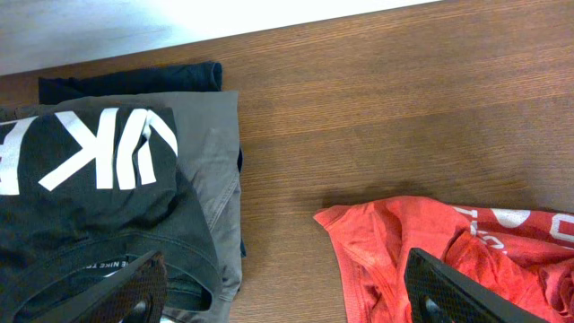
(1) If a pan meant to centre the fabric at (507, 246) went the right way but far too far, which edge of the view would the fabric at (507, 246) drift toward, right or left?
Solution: Left
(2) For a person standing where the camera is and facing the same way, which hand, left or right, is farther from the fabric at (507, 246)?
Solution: Left
